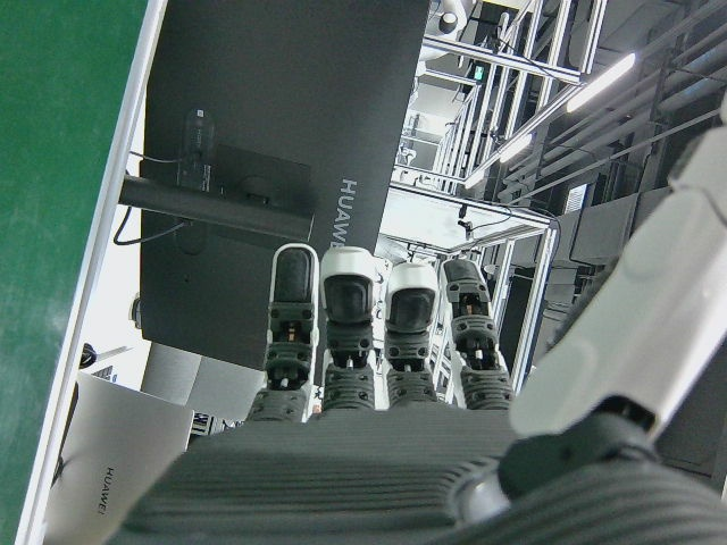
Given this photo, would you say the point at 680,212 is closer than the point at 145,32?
Yes

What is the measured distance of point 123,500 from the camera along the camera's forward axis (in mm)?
779

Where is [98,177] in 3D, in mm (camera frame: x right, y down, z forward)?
(-121, -45, 238)

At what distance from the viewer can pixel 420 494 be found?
0.091 metres

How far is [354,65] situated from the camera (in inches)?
23.79

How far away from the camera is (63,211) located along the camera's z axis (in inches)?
8.53

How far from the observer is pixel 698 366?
78mm

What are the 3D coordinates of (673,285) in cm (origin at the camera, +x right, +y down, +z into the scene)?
(4.5, 0.1, 7.7)

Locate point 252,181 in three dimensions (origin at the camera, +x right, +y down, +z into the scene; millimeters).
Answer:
(-142, -121, 668)

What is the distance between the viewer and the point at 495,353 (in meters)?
0.204

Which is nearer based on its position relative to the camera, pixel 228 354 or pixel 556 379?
pixel 556 379

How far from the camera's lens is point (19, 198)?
0.187 m

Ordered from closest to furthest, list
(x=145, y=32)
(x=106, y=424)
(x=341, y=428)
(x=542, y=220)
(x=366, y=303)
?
(x=341, y=428) → (x=366, y=303) → (x=145, y=32) → (x=106, y=424) → (x=542, y=220)

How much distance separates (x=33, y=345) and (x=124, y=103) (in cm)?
11.5

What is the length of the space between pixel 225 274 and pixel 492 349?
1.880 ft

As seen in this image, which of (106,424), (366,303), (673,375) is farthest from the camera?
(106,424)

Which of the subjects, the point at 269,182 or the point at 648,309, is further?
the point at 269,182

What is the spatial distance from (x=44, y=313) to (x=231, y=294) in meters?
0.516

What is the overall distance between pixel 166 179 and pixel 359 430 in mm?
645

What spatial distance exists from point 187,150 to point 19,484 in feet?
1.655

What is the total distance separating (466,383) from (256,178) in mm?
530

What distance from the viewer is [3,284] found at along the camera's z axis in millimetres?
190

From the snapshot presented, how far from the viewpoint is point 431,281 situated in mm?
211
